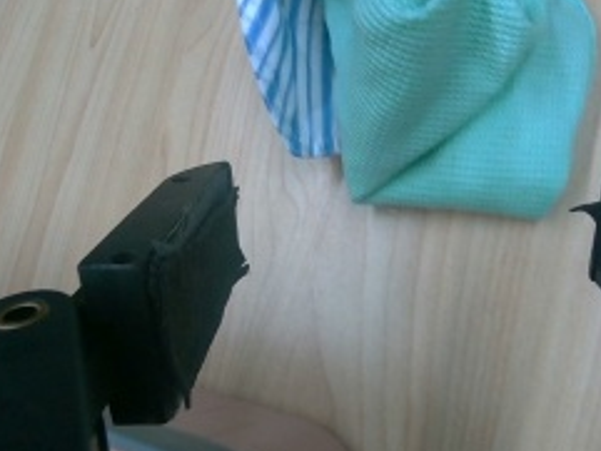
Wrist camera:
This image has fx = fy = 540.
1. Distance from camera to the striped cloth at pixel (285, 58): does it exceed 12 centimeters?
Yes.
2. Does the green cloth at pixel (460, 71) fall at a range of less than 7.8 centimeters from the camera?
No.
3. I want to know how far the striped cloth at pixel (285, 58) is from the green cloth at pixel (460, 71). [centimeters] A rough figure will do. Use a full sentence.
The estimated distance from the green cloth at pixel (460, 71) to the striped cloth at pixel (285, 58) is 8 centimeters.
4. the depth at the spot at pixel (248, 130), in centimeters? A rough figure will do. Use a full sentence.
Along the camera's viewing axis, the spot at pixel (248, 130) is 26 centimeters out.
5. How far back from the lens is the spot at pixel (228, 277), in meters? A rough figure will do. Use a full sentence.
The spot at pixel (228, 277) has a depth from the camera of 0.10 meters.
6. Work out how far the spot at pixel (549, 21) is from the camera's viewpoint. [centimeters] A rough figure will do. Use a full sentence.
The distance between the lens and the spot at pixel (549, 21) is 18 centimeters.
